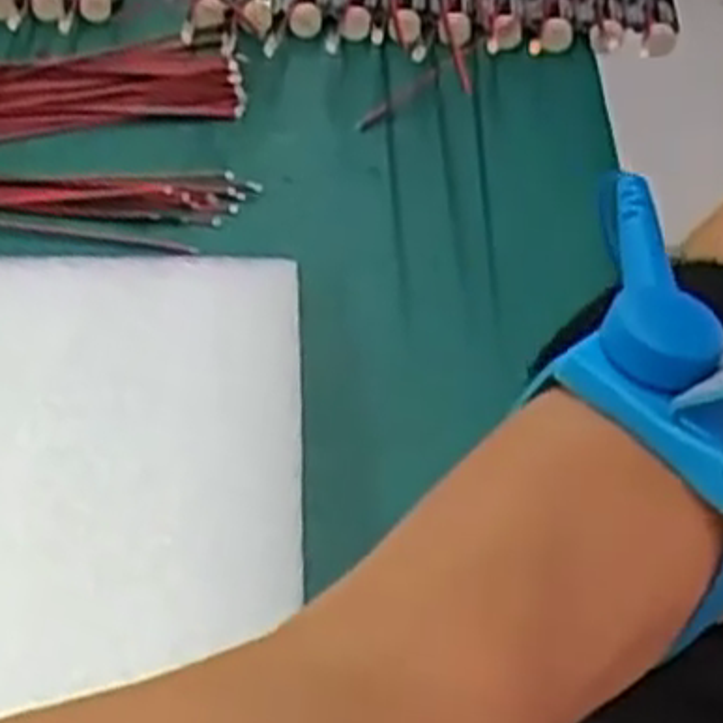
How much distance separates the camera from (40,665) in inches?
10.05

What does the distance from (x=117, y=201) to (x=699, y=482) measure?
0.219 m

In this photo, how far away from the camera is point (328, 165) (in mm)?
374

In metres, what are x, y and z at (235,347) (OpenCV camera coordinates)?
(-0.031, -0.003, 0.314)

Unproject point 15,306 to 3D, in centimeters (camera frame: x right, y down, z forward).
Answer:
(-8.7, -1.4, 32.0)

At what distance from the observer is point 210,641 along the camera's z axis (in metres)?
0.263

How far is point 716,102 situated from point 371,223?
47.6cm

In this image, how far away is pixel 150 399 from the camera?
0.996ft

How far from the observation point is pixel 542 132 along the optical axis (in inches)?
15.64

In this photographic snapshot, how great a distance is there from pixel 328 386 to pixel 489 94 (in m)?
0.127

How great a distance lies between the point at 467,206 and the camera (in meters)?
0.377

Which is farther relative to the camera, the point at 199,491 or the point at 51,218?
the point at 51,218

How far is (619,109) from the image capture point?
770mm

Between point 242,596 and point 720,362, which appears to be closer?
point 720,362

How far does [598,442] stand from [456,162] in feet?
0.713

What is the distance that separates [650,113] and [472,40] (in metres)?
0.387

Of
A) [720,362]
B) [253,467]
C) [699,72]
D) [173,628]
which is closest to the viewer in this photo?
[720,362]

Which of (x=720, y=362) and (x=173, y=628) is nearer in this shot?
(x=720, y=362)

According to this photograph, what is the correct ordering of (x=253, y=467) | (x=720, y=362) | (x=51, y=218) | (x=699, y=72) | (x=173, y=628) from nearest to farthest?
(x=720, y=362)
(x=173, y=628)
(x=253, y=467)
(x=51, y=218)
(x=699, y=72)

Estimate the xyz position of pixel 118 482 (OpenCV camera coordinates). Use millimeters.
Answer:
(-54, 27, 287)

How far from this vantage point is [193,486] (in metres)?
0.286

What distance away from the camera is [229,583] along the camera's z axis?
271 mm
